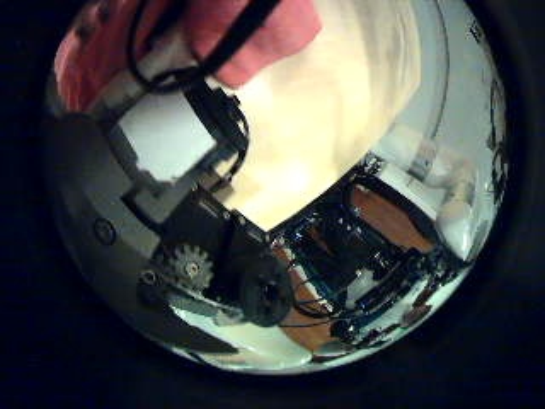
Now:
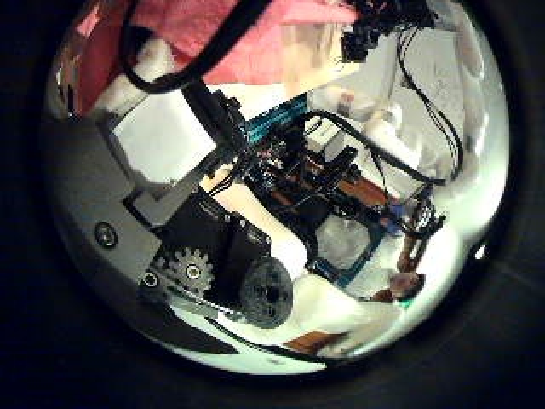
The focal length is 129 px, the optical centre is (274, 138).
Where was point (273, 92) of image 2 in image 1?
[315, 183]
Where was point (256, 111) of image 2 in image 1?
[282, 217]
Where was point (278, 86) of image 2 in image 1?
[326, 168]
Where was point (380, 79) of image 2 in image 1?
[432, 86]
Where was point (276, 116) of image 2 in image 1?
hidden
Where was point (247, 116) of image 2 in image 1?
[267, 227]
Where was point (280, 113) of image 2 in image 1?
hidden
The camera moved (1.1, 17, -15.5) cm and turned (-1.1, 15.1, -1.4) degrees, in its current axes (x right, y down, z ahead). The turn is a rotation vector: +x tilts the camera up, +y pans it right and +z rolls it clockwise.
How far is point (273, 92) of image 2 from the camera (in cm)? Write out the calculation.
Same point in image 1: (315, 183)
Lens distortion: small
Without the rotation = (315, 183) rotated by (1.1, -15.1, 1.4) degrees = (279, 179)
Parallax in y = 179 − 92 = 87 px
Pixels from centre = 179 − 138 = 41 px
Depth = (focal length × move down − pixels from centre × move ahead) ÷ parallax = (129 × 17 − 41 × (-15.5)) ÷ 87 = (2193 − (-635.5)) ÷ 87 = 2828.5 ÷ 87 = 32.5 cm
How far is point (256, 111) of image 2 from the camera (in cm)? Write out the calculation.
Same point in image 1: (282, 217)
Lens distortion: too large to triangulate
Depth by eye ≈ 31.2 cm
